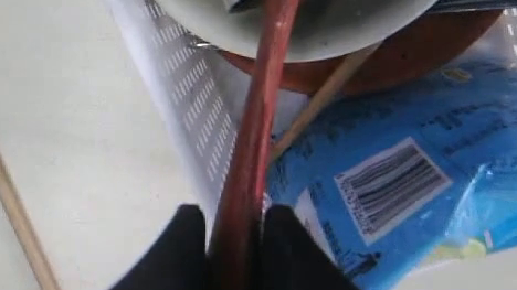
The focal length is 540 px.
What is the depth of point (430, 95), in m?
0.196
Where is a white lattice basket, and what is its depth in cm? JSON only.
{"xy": [197, 92], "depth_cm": 21.8}
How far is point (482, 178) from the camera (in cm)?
13.6
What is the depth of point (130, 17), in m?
0.170
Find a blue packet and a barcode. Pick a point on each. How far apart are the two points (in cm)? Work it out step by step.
Blue packet: at (455, 158), depth ~ 14.8 cm
Barcode: at (383, 190), depth ~ 15.9 cm
Difference in the image plane ~ 1.9 cm
Depth difference = 15.9 - 14.8 = 1.1 cm
Straight-line distance = sqrt(difference in the image plane**2 + depth difference**2) = sqrt(1.9**2 + 1.1**2) = 2.2 cm
